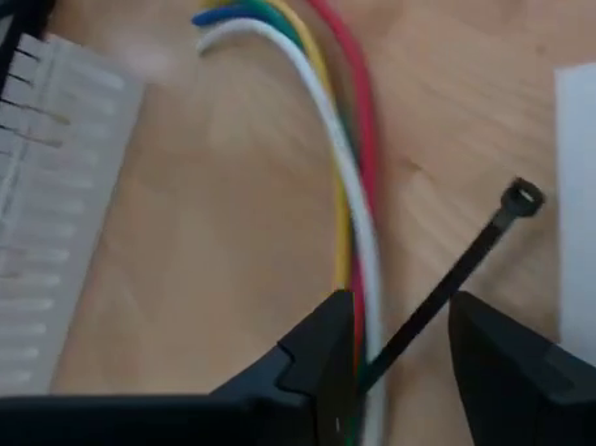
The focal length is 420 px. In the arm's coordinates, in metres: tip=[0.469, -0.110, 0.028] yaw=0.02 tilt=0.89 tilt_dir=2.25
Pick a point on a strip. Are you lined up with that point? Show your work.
Strip: at (446, 279)
Going straight down, the gripper lands at: (414, 310)
Gap right in the picture ≈ 0.012 m
Gap up in the picture ≈ 0.007 m
Picture right, in the arm's axes = (cos(yaw), sin(yaw)) = (cos(0.02), sin(0.02)) = (1.000, 0.020)
Picture up, in the arm's axes = (-sin(yaw), cos(yaw)) = (-0.020, 1.000)
Move = gap right × picture right + gap up × picture up = 0.012 × (1.000, 0.020) + 0.007 × (-0.020, 1.000) = (0.012, 0.007) m
Target = tip + move = (0.469, -0.110) + (0.012, 0.007) = (0.481, -0.103) m
Distance to move = √(0.012² + 0.007²) = 0.014 m
Lined up (within 0.02 m)? 0.014 < 0.02, so yes
